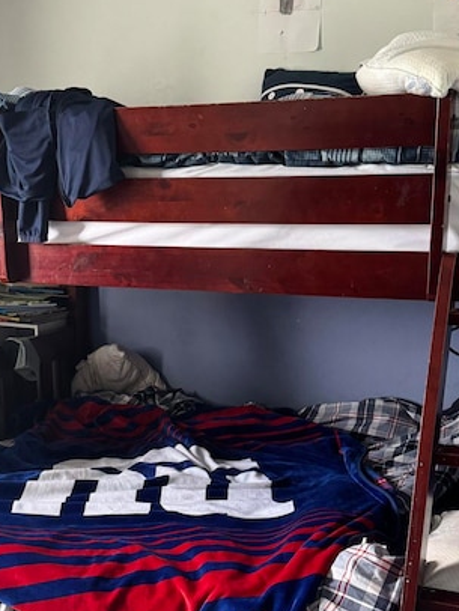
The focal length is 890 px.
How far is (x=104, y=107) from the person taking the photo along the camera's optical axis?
7.27ft

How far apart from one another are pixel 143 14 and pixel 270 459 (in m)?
1.67

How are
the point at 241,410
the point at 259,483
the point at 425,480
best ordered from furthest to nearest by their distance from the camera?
the point at 241,410 > the point at 259,483 > the point at 425,480

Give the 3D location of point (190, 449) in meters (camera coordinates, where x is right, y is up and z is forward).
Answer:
(-0.12, -0.44, 2.70)

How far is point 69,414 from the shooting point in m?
3.05

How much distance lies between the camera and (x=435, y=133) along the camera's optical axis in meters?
1.94

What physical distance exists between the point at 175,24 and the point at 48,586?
6.78ft

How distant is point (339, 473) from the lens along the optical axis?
99.6 inches

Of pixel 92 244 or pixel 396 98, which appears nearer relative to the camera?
pixel 396 98

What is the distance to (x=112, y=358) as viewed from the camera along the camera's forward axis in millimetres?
3256

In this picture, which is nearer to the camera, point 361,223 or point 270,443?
point 361,223

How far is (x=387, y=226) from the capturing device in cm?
204

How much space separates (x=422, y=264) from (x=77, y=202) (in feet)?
2.95

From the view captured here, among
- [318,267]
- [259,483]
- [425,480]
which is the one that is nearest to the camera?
[425,480]

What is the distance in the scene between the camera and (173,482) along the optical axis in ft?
8.26

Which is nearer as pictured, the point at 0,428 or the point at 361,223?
the point at 361,223

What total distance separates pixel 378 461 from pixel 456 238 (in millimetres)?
907

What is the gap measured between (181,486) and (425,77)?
1.27 meters

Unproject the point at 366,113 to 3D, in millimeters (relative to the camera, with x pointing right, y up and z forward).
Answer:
(298, 416, 1997)

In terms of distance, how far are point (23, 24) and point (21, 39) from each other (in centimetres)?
5

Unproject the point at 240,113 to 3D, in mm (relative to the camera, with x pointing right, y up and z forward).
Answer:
(23, 442, 2103)

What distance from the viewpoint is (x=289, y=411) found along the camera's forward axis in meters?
3.09

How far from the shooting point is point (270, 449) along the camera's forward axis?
2.79 meters
